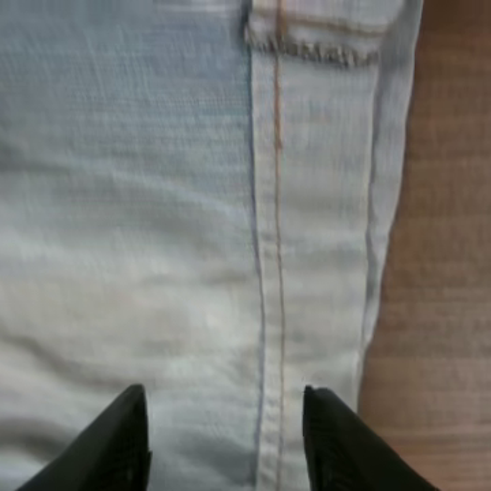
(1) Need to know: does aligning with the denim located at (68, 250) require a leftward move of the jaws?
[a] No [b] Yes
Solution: b
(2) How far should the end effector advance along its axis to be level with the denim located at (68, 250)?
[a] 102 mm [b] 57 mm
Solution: b
